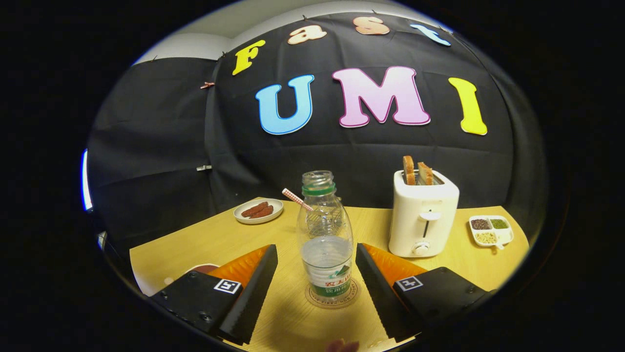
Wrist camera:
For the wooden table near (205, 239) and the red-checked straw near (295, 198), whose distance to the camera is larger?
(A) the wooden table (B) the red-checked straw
A
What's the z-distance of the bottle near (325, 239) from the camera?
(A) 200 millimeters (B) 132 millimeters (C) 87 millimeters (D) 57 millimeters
B
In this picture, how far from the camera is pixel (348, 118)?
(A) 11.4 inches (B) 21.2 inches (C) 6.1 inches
B
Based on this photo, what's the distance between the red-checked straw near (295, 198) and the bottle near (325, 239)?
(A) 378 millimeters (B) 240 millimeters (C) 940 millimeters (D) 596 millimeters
B
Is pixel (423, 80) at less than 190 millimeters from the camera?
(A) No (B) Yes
A
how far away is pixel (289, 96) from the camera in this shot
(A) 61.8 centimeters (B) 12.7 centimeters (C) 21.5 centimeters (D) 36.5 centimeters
A
